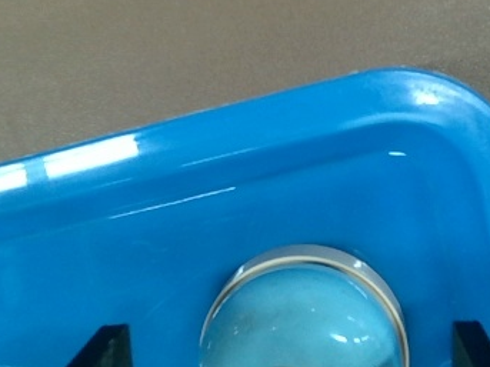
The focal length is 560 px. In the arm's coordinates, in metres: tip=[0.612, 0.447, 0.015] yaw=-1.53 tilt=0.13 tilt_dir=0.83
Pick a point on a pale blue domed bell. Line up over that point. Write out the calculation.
Pale blue domed bell: pixel (303, 347)
Going straight down, the gripper lands at: (291, 333)
Offset right in the picture ~ 0.007 m
Offset up in the picture ~ 0.004 m
Picture right, in the arm's axes = (cos(yaw), sin(yaw)) = (cos(-1.53), sin(-1.53)) = (0.041, -0.999)
Picture up, in the arm's axes = (-sin(yaw), cos(yaw)) = (0.999, 0.041)
Move = offset right * picture right + offset up * picture up = 0.007 * (0.041, -0.999) + 0.004 * (0.999, 0.041) = (0.004, -0.007) m
Target = tip + move = (0.612, 0.447) + (0.004, -0.007) = (0.616, 0.440) m
Distance to move = sqrt(0.004**2 + (-0.007)**2) = 0.008 m
Lined up to begin with (within 0.02 m)? 0.008 < 0.02, so yes
